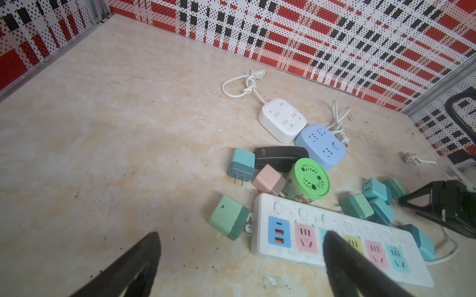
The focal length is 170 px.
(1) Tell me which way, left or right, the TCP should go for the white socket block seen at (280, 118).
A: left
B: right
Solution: B: right
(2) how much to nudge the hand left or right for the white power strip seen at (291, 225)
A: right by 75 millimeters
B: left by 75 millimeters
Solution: A: right by 75 millimeters
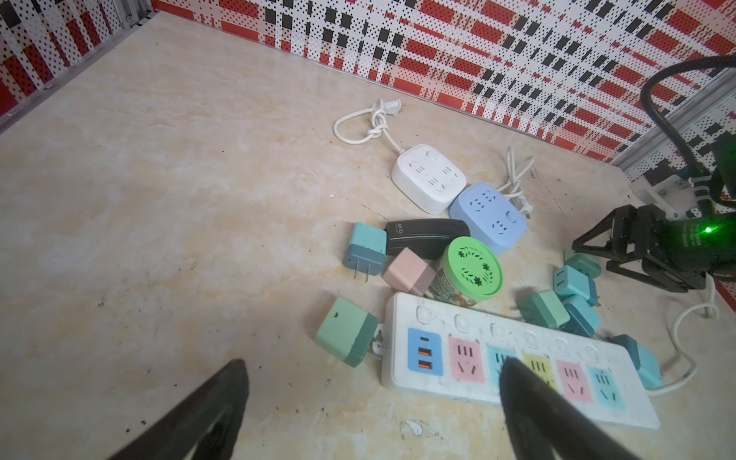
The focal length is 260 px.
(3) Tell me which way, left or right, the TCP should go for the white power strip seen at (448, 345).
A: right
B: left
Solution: A: right
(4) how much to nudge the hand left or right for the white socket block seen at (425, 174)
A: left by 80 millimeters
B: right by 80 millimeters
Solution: B: right by 80 millimeters
